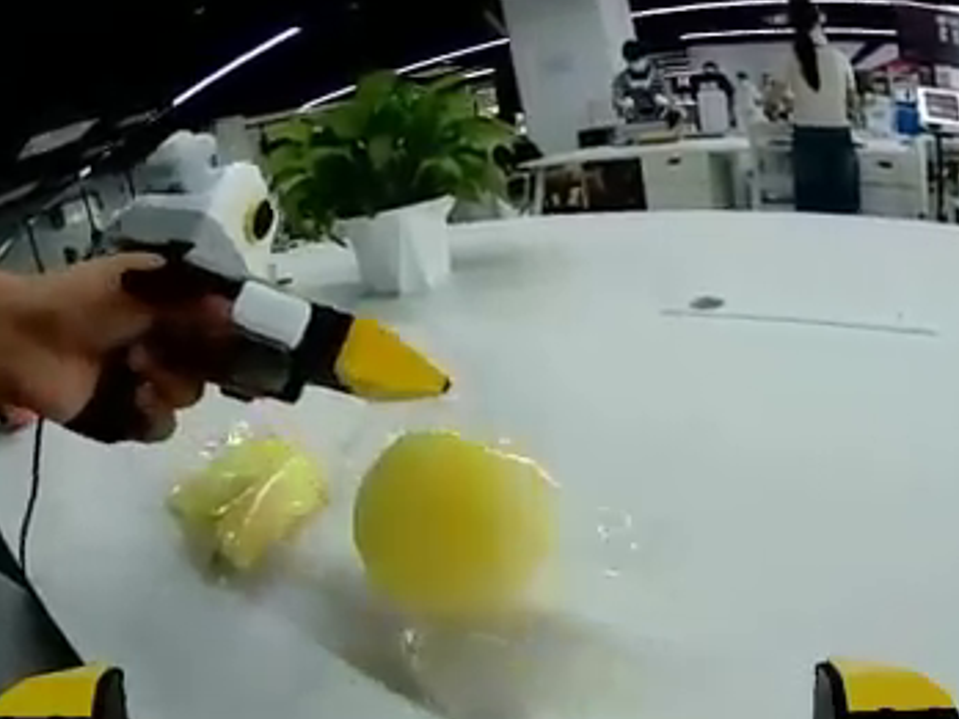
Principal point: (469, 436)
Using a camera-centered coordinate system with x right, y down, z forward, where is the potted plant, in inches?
(-4.7, -12.4, 26.6)

